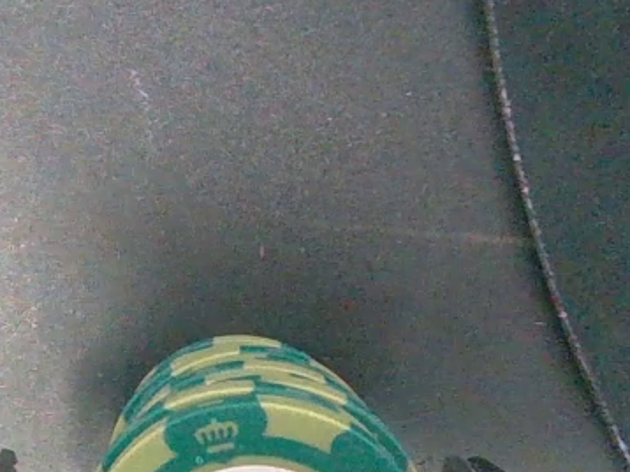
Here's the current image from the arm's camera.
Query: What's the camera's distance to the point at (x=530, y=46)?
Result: 107 millimeters
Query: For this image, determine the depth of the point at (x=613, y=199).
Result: 112 millimeters
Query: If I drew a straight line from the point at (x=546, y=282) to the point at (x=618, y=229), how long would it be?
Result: 13 millimeters
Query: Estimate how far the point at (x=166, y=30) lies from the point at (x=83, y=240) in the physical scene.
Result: 35 millimeters
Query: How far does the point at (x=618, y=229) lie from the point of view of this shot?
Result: 112 millimeters
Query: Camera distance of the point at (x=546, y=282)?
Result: 114 millimeters
